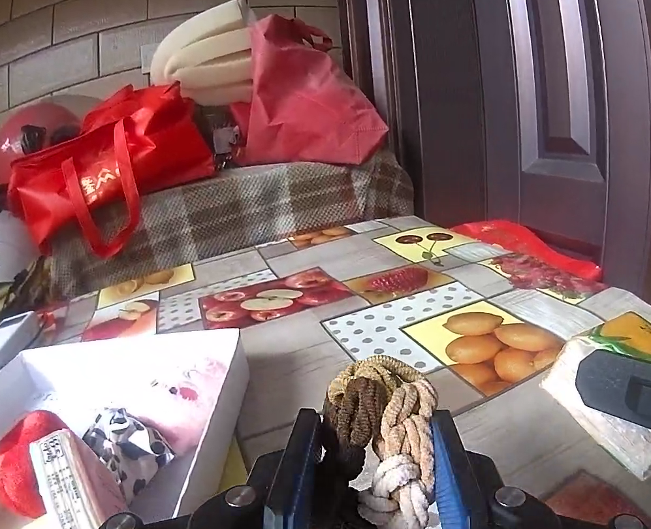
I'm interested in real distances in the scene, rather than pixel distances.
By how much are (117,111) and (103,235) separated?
0.24m

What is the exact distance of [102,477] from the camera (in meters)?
0.14

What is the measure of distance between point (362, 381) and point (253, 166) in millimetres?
761

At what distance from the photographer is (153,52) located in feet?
2.98

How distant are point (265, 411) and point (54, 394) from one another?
224mm

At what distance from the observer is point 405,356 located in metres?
0.31

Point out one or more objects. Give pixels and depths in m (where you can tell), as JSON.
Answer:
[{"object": "white box", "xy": [194, 370], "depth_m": 0.245}, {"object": "braided rope knot", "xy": [387, 442]}]

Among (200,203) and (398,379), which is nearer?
(398,379)

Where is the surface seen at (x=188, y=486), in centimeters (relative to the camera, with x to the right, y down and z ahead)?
(-6.5, 9.6, 15.3)

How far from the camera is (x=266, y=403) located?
27.4 centimetres

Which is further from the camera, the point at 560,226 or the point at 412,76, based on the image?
the point at 412,76

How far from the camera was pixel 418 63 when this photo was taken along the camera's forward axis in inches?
30.25

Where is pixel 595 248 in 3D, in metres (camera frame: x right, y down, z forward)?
(0.500, -0.048, 0.634)

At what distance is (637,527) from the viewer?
0.158 ft

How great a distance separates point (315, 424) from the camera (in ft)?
0.34

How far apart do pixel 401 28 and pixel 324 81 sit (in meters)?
0.24

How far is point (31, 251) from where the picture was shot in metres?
0.72

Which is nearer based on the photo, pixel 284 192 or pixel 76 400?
pixel 76 400
